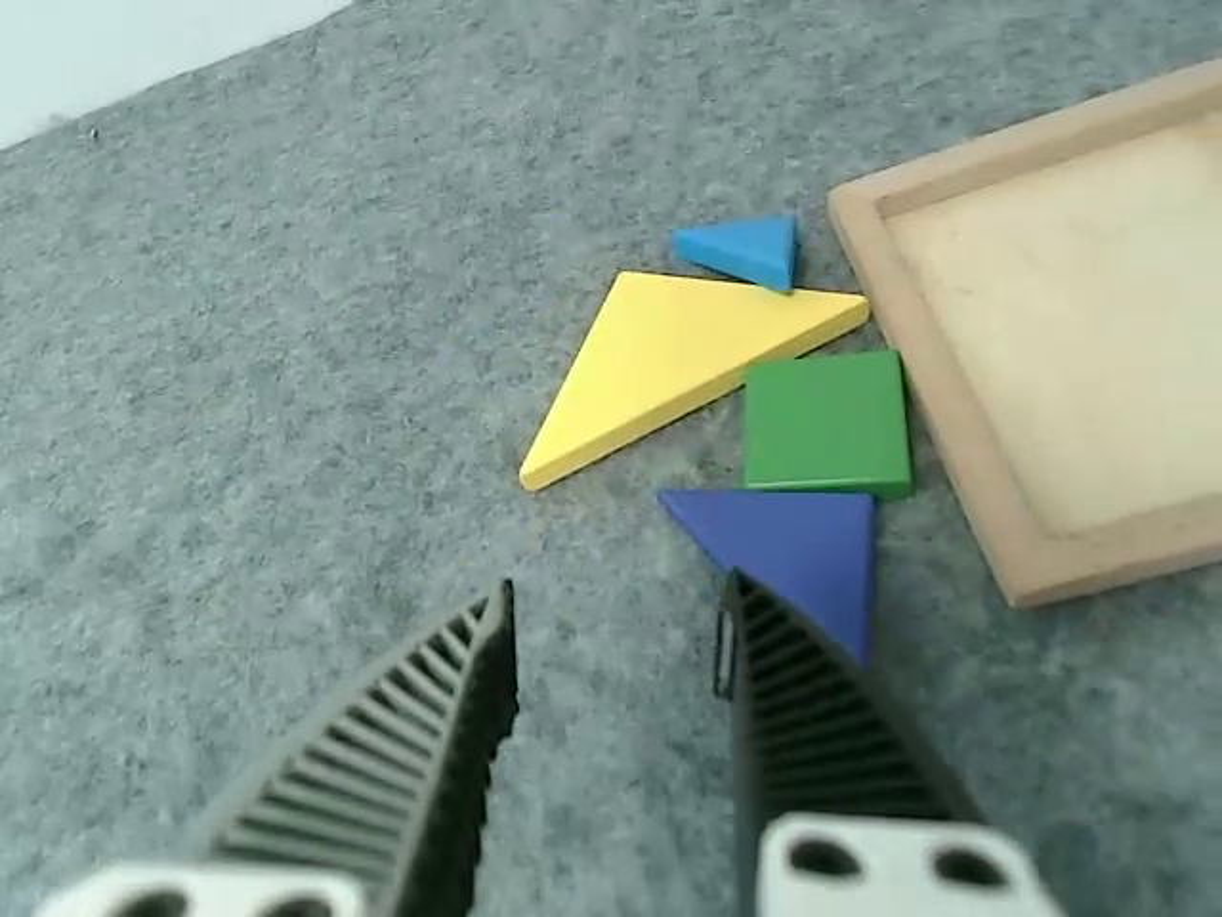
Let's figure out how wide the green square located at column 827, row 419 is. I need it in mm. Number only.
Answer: 34
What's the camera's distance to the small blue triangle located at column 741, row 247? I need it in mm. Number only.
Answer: 212
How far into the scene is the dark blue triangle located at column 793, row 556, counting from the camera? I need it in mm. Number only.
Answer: 166
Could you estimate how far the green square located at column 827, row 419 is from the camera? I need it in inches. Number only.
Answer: 7.2
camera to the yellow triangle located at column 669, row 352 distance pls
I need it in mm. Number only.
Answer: 207
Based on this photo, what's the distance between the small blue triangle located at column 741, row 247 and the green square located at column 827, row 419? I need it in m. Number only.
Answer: 0.054
